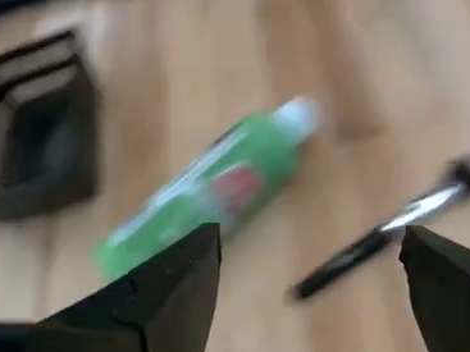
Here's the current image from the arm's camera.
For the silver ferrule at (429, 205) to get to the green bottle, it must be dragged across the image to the left.
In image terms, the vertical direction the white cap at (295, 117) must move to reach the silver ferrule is down.
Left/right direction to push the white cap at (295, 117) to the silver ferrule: right.
